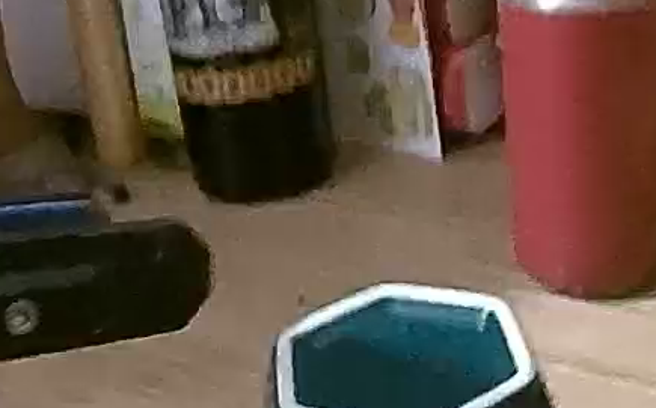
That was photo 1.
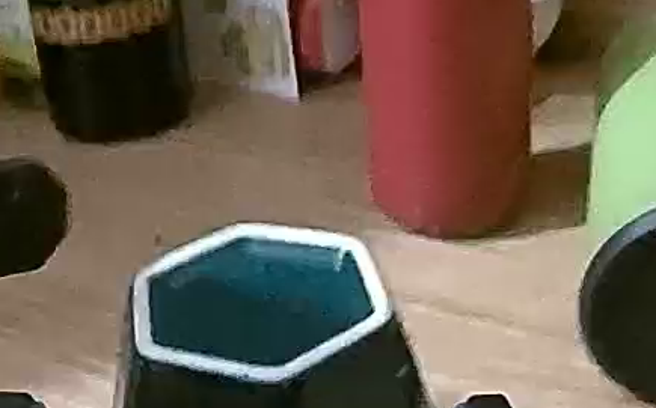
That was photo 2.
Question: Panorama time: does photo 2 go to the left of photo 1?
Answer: no

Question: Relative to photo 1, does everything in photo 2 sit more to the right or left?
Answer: left

